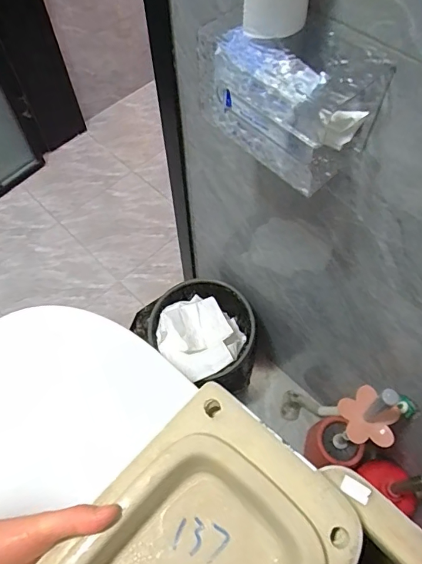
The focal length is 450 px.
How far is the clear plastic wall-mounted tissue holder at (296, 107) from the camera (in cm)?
46.8
